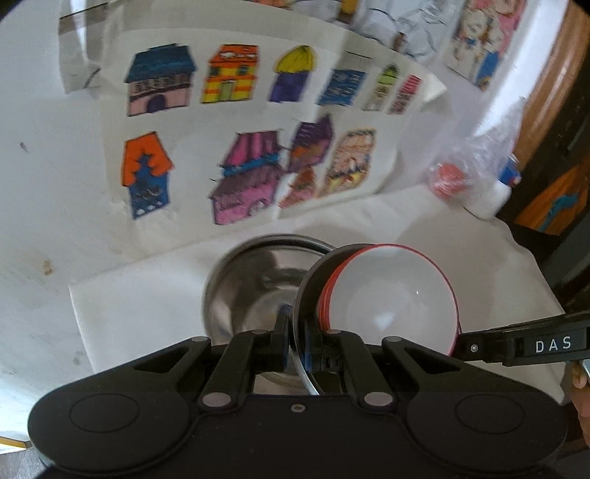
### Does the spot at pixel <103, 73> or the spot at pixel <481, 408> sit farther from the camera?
spot at pixel <103, 73>

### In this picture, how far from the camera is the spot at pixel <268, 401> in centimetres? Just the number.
5.9

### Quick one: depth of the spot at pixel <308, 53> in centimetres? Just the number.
18.6

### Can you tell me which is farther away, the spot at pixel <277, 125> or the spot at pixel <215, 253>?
spot at pixel <215, 253>

